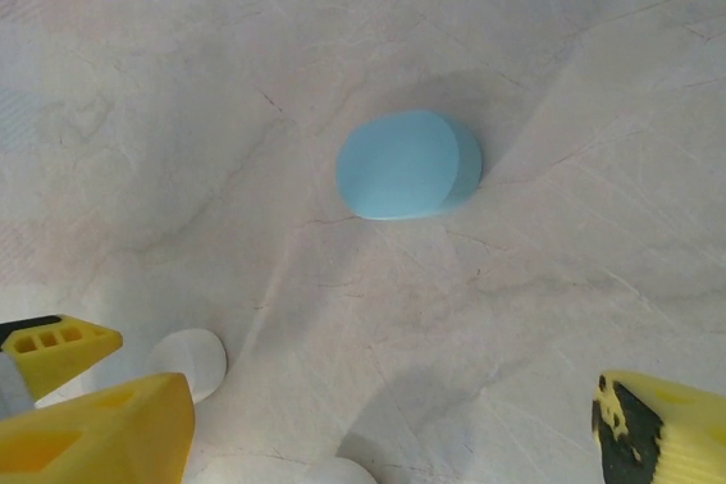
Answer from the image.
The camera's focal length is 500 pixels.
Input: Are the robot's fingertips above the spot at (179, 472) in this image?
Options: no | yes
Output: yes
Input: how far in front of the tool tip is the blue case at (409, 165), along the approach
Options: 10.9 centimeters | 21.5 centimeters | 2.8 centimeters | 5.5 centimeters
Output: 10.9 centimeters
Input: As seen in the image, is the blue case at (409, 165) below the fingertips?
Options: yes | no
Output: no
